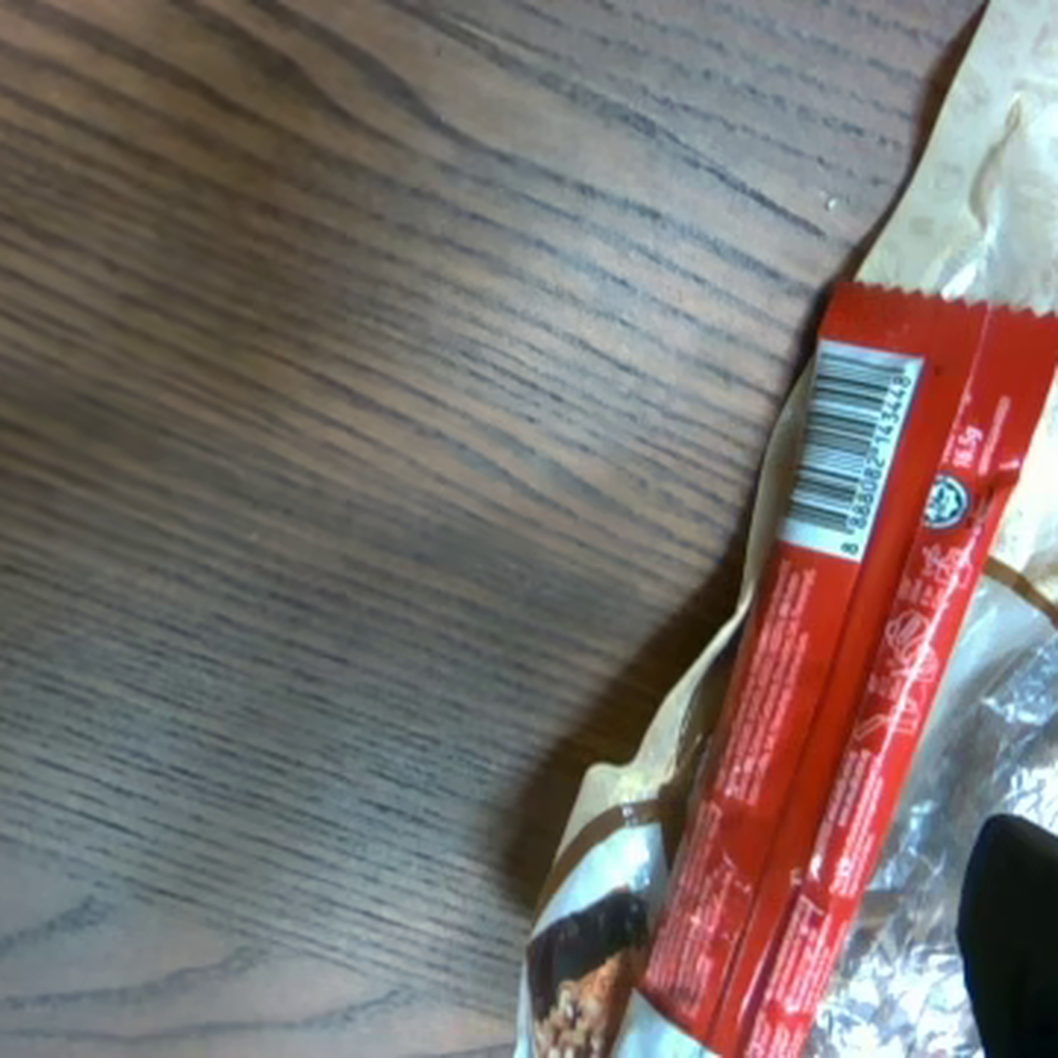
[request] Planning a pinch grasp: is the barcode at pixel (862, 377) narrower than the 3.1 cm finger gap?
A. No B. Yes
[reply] B
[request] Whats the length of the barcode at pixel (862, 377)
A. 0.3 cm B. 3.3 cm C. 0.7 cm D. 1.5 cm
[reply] B
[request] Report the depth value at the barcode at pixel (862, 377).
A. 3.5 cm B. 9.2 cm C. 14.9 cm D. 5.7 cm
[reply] C
